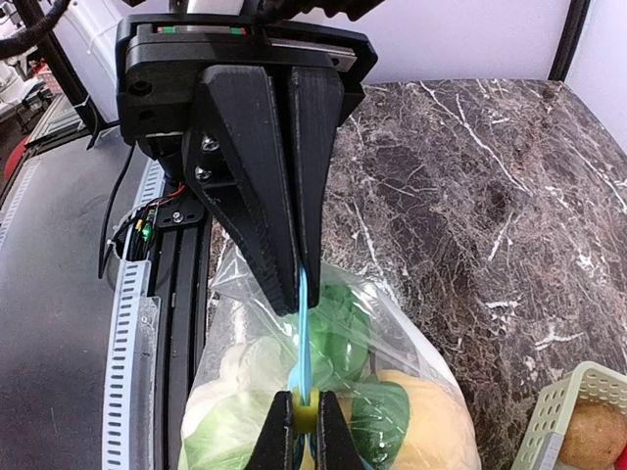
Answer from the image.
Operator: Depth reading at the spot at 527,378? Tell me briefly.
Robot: Around 26.2 cm.
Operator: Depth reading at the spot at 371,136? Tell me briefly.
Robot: Around 46.6 cm.
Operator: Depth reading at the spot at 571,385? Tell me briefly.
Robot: Around 18.2 cm.
